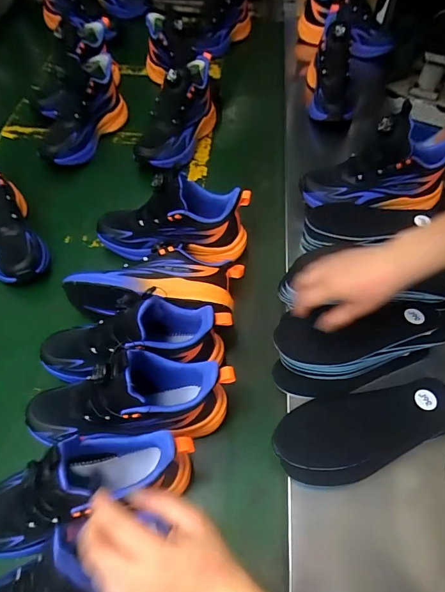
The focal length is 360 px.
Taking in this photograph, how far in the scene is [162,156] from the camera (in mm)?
771

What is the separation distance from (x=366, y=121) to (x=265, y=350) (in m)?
1.045

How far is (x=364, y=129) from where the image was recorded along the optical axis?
4.235ft

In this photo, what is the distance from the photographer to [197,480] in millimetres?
425

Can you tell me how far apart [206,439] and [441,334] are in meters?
0.347

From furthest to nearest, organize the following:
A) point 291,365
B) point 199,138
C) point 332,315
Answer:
1. point 199,138
2. point 291,365
3. point 332,315

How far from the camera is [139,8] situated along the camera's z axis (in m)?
1.319

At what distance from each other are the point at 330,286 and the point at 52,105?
82.6cm

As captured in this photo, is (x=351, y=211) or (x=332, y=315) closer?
(x=332, y=315)

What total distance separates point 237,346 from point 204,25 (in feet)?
3.267

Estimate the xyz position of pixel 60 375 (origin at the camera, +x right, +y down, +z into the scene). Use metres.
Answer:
(-0.223, 0.113, 0.494)

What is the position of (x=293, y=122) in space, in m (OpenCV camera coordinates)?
(0.164, -0.383, 0.919)

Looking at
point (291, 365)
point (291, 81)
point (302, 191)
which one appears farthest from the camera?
point (291, 81)

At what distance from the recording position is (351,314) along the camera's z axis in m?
0.393

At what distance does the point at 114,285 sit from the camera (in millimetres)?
499

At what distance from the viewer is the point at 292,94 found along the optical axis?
122.1 centimetres

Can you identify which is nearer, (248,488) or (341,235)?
(248,488)

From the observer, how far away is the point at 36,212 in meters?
0.730

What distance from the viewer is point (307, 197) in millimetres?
669

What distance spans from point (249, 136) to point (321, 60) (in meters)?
0.207

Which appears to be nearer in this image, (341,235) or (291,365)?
(291,365)

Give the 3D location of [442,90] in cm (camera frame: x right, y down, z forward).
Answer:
(66.4, -59.7, 121.0)

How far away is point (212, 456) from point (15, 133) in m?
0.871
